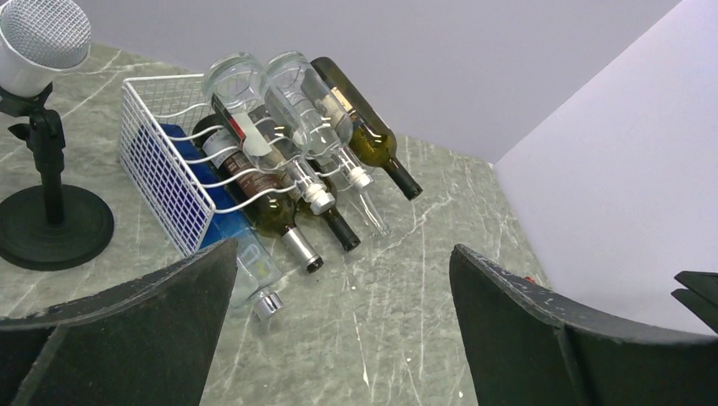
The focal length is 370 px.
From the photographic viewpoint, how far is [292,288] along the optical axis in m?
0.552

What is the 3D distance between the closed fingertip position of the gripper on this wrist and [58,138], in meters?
0.331

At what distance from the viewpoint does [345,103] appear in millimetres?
607

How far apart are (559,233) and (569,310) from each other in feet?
3.306

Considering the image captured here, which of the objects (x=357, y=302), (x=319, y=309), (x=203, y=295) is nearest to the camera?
(x=203, y=295)

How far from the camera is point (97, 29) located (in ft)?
2.065

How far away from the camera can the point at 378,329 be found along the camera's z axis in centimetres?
58.7

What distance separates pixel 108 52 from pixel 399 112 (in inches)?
24.18

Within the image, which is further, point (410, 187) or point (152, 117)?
point (410, 187)

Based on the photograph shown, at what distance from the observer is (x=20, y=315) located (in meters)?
0.376

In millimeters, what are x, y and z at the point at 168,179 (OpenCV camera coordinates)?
(-233, -32, 447)

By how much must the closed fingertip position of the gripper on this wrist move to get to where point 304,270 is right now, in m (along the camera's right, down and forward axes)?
(-0.079, 0.086, 0.432)

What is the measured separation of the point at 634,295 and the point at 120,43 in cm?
116.1

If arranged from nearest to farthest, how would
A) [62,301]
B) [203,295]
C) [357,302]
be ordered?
[203,295] → [62,301] → [357,302]

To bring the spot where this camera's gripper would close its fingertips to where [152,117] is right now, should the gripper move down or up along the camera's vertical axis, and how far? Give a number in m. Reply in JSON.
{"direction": "up", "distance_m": 0.118}

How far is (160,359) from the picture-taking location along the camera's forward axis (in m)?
0.089

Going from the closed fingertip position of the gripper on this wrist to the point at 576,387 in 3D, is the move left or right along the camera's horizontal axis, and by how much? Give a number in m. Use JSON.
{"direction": "right", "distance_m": 0.047}

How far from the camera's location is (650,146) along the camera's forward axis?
813 mm

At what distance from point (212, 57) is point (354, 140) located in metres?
0.345

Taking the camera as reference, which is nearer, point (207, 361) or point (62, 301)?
point (207, 361)

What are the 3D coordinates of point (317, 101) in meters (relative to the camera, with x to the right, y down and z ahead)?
(-0.063, -0.160, 0.562)

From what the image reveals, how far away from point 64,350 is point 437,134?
1014 mm

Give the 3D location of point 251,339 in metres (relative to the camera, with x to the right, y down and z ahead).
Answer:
(-0.140, 0.177, 0.479)

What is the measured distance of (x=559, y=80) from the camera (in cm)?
93.5

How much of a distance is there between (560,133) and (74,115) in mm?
1088

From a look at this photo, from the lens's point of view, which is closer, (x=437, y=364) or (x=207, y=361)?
(x=207, y=361)

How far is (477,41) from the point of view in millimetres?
798
